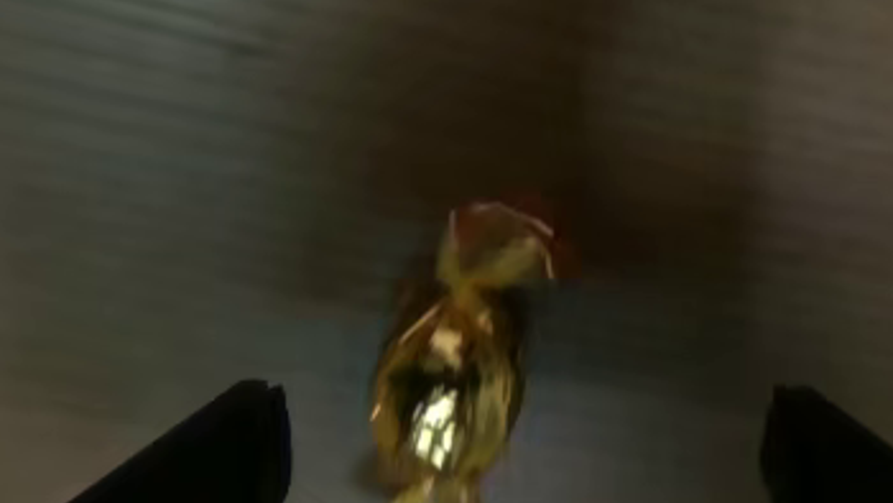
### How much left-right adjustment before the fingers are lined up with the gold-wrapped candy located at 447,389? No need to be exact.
Should be 1 cm to the left.

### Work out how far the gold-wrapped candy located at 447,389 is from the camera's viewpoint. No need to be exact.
Roughly 10 cm from the viewpoint.

